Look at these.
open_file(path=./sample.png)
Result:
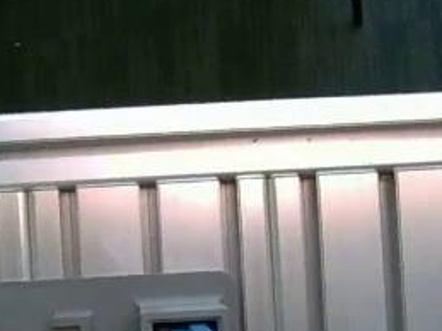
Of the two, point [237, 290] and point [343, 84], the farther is point [343, 84].
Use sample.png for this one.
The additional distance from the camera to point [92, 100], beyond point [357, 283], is eight hundred eighteen millimetres.
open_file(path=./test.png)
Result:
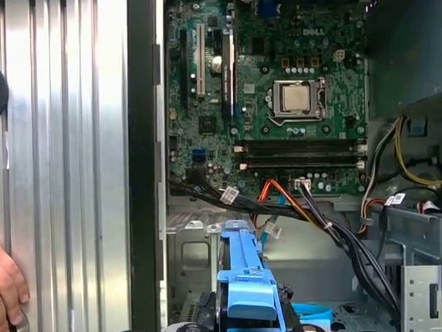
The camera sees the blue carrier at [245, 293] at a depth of one hundred twenty-two millimetres.
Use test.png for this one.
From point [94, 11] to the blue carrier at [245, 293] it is four hundred thirty-one millimetres.
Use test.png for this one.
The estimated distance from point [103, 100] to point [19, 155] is one hundred thirty millimetres.
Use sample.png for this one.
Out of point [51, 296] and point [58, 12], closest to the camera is point [51, 296].
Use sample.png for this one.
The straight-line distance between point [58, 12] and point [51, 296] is nine hundred thirty-seven millimetres.
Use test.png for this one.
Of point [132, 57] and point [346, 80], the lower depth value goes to point [132, 57].
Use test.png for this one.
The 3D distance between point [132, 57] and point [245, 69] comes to one hundred eighty-nine millimetres.
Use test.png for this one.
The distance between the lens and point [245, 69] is four hundred eleven millimetres.
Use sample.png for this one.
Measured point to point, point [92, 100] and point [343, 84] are four hundred thirty-three millimetres apart.
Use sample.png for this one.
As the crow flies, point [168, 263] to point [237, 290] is thirty-seven millimetres.
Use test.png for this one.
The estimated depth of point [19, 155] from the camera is four hundred twenty-nine millimetres.
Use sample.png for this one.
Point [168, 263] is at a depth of three hundred twenty-seven millimetres.
